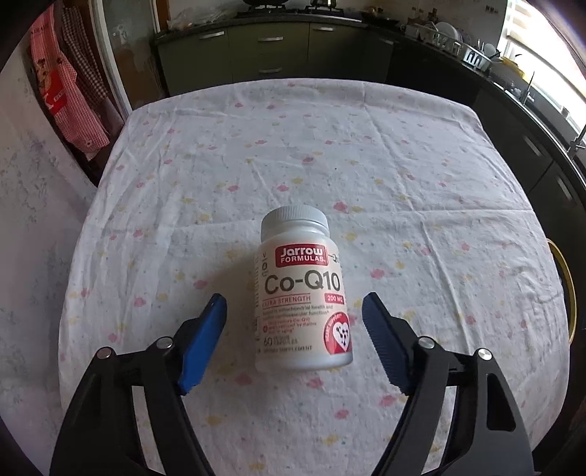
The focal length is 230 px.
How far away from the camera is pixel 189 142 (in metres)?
0.210

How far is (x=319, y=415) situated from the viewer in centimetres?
10.0

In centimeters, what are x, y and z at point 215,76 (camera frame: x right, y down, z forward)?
(-43.6, -95.7, 100.0)

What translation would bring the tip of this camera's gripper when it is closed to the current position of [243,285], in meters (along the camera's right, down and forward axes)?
(-0.029, -0.007, 0.008)

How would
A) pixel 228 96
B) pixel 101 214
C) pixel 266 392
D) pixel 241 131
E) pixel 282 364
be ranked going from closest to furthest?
pixel 282 364, pixel 266 392, pixel 101 214, pixel 241 131, pixel 228 96

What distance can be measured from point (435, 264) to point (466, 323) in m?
0.055

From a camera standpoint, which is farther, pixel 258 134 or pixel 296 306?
pixel 258 134

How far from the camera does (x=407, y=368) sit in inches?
2.42

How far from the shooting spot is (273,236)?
11.1cm

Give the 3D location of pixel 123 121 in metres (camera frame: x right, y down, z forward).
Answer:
(-0.636, -0.460, 0.592)

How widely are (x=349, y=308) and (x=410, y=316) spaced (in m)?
0.044

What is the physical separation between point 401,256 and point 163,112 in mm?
319

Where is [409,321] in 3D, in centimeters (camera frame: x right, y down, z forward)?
(7.8, 5.3, 12.7)

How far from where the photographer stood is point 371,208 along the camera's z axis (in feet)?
0.560

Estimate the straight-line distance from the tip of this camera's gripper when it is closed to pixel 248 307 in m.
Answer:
0.026

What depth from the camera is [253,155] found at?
0.649ft

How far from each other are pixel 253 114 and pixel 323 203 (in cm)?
15.3

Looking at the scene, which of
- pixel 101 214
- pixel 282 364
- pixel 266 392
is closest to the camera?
pixel 282 364

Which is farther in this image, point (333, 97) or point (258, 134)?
point (333, 97)

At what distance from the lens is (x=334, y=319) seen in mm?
89

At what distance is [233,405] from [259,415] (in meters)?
0.016

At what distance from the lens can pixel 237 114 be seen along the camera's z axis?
0.767 feet

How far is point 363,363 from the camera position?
0.115 meters

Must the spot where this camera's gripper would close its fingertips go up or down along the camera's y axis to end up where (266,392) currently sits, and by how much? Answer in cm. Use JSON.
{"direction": "down", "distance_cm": 5.1}

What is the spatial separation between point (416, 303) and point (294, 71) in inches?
56.67

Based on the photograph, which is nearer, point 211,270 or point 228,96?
point 211,270

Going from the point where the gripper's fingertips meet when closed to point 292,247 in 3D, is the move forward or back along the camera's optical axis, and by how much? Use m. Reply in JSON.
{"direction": "back", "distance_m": 0.028}
